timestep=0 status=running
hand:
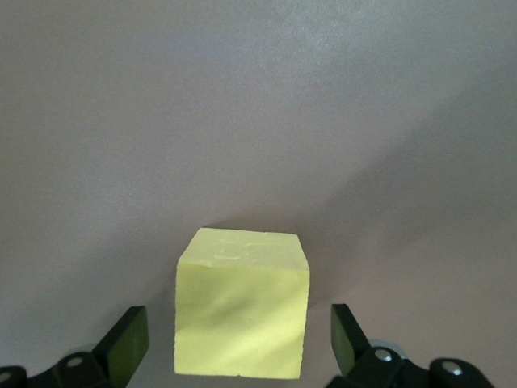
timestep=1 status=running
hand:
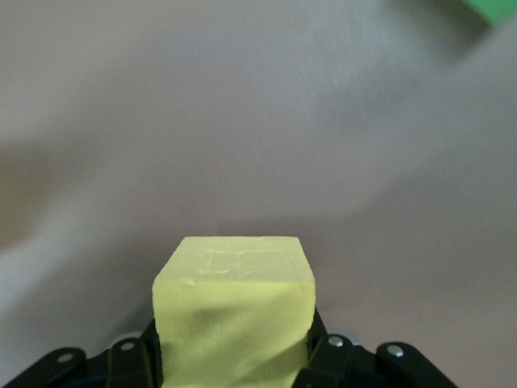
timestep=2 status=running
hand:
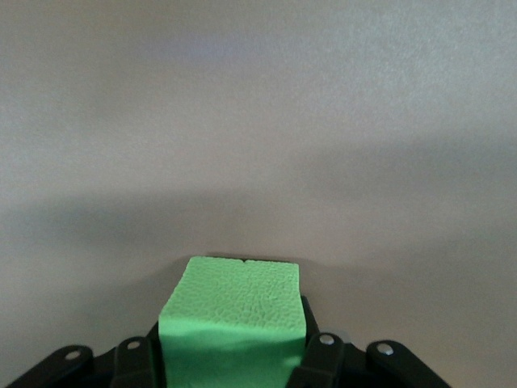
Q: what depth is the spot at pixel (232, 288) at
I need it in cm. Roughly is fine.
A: around 14 cm
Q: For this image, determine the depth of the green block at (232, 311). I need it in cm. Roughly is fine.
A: around 12 cm
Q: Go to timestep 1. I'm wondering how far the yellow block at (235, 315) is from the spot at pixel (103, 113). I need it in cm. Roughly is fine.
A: around 15 cm
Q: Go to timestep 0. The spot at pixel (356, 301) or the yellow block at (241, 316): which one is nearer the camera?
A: the yellow block at (241, 316)
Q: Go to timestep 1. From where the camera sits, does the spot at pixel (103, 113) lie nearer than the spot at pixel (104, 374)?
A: no
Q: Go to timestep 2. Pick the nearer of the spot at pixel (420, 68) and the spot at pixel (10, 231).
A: the spot at pixel (420, 68)
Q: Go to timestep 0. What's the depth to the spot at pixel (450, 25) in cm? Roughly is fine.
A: around 18 cm
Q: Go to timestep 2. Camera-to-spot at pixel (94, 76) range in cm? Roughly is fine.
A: around 17 cm
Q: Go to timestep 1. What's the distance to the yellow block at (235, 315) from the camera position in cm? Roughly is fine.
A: around 12 cm
